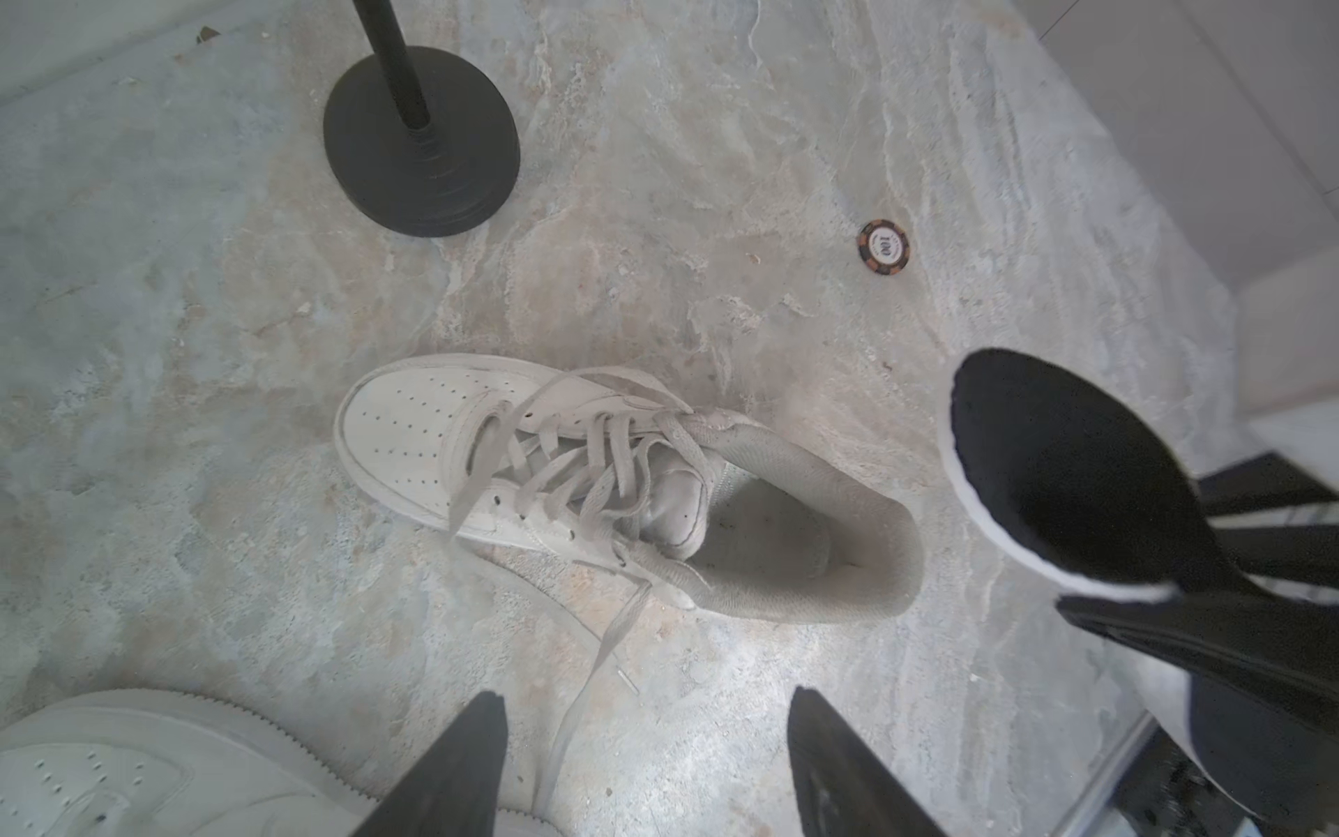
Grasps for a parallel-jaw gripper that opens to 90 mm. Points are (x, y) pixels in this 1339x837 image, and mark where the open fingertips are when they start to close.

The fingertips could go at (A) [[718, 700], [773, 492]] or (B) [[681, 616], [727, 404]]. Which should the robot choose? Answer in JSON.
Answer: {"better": "B", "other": "off_balance"}

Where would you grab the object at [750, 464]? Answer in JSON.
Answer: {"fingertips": [[630, 601], [699, 395]]}

